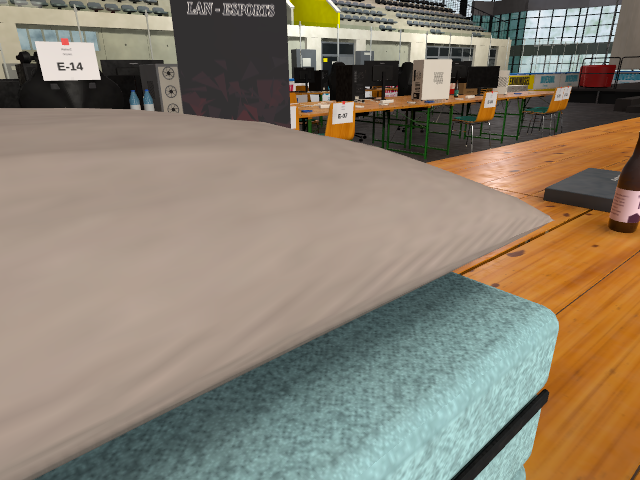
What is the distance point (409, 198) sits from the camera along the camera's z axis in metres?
0.283

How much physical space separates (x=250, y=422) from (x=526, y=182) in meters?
1.688

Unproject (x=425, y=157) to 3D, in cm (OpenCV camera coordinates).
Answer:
(148.2, -115.9, 602.2)

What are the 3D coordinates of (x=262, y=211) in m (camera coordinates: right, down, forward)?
(-0.029, -0.015, 0.219)

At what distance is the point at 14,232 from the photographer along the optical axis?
0.529 feet

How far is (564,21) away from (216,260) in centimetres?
3561.2

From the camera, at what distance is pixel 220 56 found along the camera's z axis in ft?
8.525

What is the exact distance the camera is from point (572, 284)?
868mm

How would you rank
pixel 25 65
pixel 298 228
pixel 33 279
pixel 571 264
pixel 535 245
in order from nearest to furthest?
pixel 33 279 → pixel 298 228 → pixel 571 264 → pixel 535 245 → pixel 25 65

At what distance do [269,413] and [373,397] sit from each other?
0.192 feet

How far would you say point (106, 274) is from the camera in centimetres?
16.6

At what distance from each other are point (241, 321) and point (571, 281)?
2.893 feet

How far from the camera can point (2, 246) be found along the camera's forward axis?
0.156m

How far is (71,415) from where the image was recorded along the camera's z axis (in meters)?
0.152

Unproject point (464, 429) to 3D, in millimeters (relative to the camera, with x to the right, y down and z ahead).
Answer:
(87, 114, 257)

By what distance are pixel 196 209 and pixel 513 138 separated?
8.551m

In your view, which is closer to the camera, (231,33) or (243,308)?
(243,308)

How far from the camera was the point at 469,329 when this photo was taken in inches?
11.97

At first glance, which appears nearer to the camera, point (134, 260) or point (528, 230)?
point (134, 260)

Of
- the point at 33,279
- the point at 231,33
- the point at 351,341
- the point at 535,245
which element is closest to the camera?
the point at 33,279

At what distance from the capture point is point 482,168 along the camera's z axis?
1905mm

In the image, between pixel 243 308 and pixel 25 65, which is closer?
pixel 243 308

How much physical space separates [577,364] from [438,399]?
0.509 m
